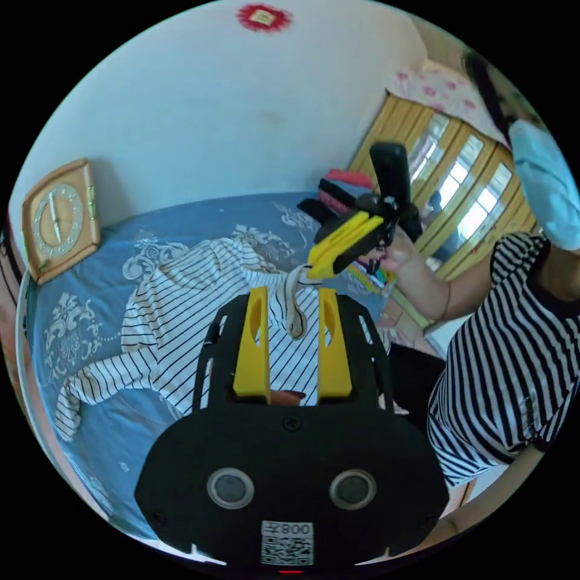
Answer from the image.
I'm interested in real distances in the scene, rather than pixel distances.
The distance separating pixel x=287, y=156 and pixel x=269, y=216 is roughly 68.2 centimetres.
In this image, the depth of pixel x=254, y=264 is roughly 77.8 centimetres.
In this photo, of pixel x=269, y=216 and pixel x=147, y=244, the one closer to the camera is pixel x=147, y=244.
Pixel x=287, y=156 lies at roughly 121.0 centimetres from the camera.
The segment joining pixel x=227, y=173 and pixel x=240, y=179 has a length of 14.5 centimetres.
